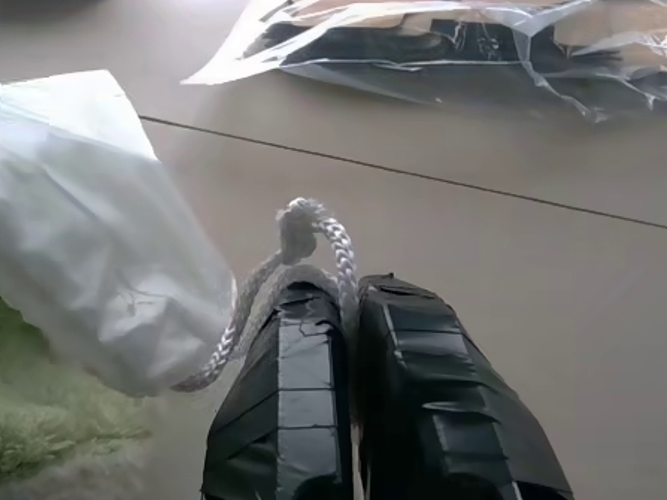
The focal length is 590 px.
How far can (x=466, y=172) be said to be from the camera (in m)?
0.230

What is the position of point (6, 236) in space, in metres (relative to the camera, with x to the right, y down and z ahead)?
(-0.053, -0.002, 0.091)

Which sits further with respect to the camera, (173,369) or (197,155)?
(197,155)

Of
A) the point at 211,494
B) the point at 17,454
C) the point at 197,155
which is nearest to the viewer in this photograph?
the point at 211,494

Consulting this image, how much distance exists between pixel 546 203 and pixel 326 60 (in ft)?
0.391

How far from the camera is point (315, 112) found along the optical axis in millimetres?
261

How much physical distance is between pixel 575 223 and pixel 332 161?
92 millimetres

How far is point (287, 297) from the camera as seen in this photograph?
0.265 feet

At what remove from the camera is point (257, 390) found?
0.207 feet

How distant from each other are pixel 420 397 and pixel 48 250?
6.6cm

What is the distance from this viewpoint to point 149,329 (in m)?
0.103

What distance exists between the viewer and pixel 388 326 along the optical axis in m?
0.075

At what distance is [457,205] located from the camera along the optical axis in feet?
0.714

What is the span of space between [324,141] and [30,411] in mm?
167

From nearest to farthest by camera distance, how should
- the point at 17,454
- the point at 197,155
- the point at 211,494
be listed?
the point at 211,494 → the point at 17,454 → the point at 197,155

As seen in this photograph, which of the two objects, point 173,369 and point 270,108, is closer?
point 173,369

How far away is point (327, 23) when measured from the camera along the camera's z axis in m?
0.273

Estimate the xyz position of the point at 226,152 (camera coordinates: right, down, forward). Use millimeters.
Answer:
(-45, -40, 243)

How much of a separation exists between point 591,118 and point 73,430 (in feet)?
0.752

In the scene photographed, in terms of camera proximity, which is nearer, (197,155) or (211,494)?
(211,494)

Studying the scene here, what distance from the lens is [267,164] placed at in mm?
237

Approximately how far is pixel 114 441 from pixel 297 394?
0.075 m

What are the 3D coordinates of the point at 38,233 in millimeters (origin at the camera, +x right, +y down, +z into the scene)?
(-49, -3, 94)
